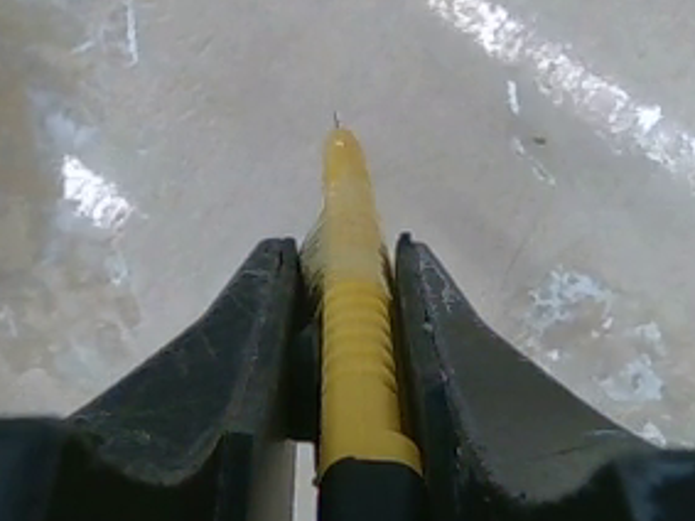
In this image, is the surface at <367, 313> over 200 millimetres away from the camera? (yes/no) no
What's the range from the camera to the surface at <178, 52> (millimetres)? around 282 millimetres
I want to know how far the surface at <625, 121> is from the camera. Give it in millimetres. around 268 millimetres
